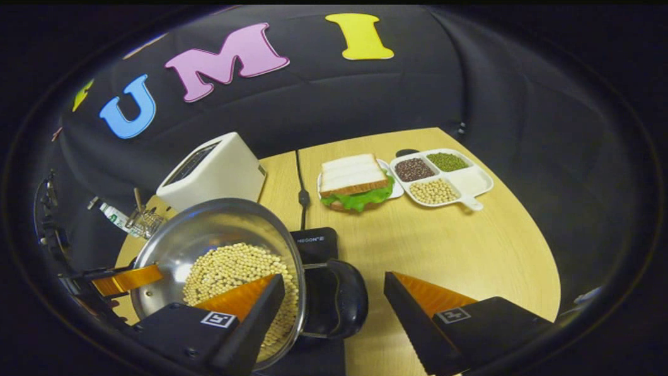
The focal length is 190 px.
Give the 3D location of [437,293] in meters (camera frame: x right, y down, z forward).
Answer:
(0.065, 0.070, 0.087)

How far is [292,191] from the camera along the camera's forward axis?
0.34 m

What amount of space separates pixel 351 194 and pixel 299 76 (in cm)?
52.3

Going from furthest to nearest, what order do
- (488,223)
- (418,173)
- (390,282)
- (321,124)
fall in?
(321,124) → (418,173) → (488,223) → (390,282)

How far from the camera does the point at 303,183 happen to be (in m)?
0.34

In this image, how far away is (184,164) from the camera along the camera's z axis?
10.85 inches

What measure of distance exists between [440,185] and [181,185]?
39.8cm

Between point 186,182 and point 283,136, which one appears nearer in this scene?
point 186,182

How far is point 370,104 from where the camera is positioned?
610 millimetres

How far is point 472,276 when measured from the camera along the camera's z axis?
151mm

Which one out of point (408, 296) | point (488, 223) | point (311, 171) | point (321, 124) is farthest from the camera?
point (321, 124)

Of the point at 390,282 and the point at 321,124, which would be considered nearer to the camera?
the point at 390,282

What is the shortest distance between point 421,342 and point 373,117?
0.71m

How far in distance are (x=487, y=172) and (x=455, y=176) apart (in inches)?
3.64

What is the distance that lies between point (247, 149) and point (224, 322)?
36.9 cm

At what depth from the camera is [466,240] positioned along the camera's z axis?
0.625 ft

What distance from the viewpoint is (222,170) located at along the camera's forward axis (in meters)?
0.27

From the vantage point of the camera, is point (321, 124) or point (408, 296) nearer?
point (408, 296)

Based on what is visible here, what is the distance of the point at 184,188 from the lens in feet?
0.71

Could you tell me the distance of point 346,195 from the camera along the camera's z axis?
0.26 m

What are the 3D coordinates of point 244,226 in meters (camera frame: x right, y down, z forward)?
(-0.102, 0.047, 0.196)

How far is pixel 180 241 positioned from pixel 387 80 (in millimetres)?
741

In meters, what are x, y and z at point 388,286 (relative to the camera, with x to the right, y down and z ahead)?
(0.042, 0.082, 0.121)
